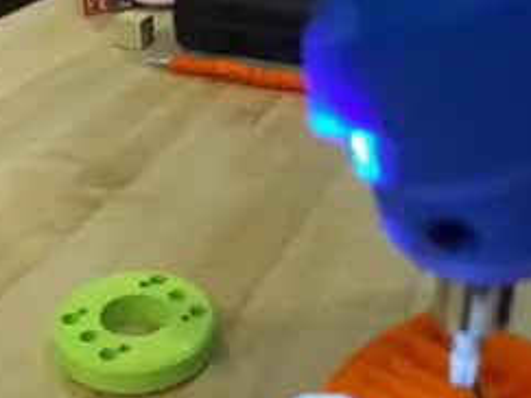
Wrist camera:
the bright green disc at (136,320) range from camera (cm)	45
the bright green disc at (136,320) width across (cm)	9
